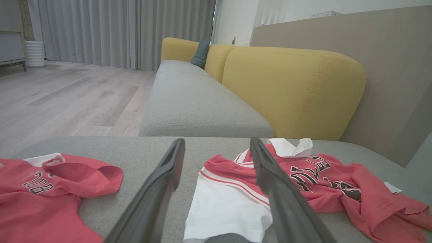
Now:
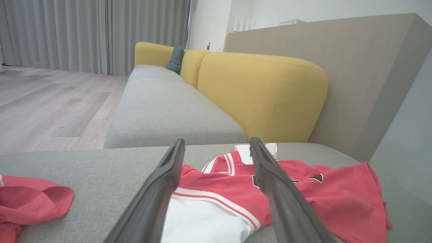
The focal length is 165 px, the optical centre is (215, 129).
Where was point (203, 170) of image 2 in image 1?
[235, 160]
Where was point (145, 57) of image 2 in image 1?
[172, 53]
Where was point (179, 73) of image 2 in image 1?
[203, 68]
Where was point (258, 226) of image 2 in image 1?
hidden
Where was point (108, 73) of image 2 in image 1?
[137, 68]
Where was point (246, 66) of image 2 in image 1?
[276, 60]
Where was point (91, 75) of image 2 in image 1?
[121, 70]
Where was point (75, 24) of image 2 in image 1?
[107, 21]
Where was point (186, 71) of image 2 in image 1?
[210, 66]
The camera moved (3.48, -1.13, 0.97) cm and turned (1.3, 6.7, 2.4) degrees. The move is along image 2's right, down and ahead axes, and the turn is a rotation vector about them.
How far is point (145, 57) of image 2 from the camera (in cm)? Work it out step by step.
In image 1: (172, 53)
Lens distortion: small
With the camera's turn undone = (172, 53) rotated by (-1.3, -6.7, -2.4) degrees = (148, 57)
Shift in x = 148 − 145 = 3 px, too small to triangulate
Depth ≈ 250.0 cm
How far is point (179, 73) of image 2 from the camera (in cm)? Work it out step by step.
In image 1: (203, 68)
Lens distortion: small
With the camera's turn undone = (203, 68) rotated by (-1.3, -6.7, -2.4) degrees = (181, 72)
Shift in x = 181 − 179 = 2 px, too small to triangulate
Depth ≈ 230.4 cm
